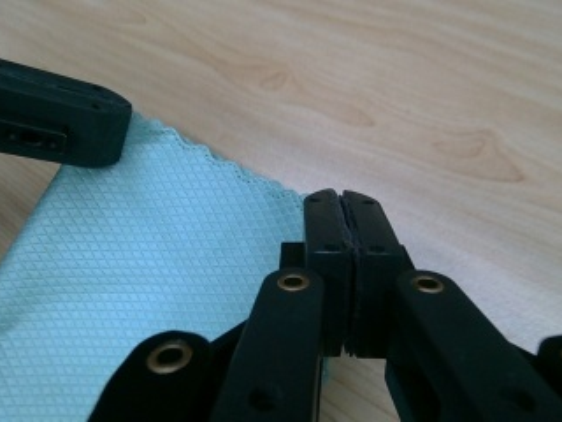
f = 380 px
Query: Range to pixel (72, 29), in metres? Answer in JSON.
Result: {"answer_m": 0.250}
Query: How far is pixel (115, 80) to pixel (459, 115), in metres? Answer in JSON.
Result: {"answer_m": 0.184}
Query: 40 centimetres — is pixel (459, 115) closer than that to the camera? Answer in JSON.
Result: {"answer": true}
